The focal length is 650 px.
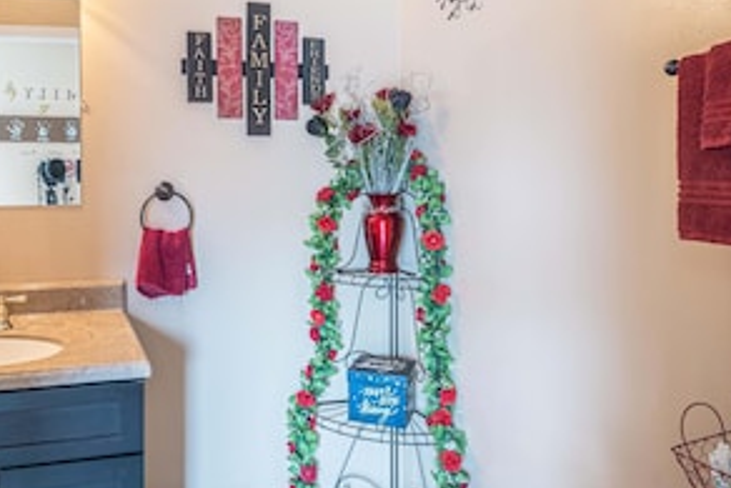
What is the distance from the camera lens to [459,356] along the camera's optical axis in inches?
83.4

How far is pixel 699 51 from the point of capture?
4.26ft

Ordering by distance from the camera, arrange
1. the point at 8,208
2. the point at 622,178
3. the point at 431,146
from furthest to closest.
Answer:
the point at 431,146
the point at 8,208
the point at 622,178

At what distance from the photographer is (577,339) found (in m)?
1.67

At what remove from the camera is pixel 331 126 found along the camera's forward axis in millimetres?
2085

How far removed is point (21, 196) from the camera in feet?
5.96

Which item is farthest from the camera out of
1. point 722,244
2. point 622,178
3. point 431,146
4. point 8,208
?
point 431,146

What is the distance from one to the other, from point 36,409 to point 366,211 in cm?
122

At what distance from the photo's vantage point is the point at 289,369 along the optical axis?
2.27 metres

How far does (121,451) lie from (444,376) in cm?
103

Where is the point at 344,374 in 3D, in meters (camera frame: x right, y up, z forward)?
(-0.10, -0.43, 2.35)

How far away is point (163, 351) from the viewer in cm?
206

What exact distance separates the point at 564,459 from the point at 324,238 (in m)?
0.91

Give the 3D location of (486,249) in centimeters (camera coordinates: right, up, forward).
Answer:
(32, 0, 194)

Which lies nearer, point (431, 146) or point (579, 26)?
point (579, 26)

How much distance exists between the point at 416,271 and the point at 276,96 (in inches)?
29.3

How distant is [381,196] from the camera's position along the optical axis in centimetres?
208

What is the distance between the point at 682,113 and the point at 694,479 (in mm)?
676

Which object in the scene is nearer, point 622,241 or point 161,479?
point 622,241

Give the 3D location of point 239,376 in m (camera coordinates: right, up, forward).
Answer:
(-0.44, -0.43, 2.19)

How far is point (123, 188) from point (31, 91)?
1.35 ft

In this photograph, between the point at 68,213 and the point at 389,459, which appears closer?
the point at 68,213

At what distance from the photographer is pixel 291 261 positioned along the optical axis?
222 centimetres
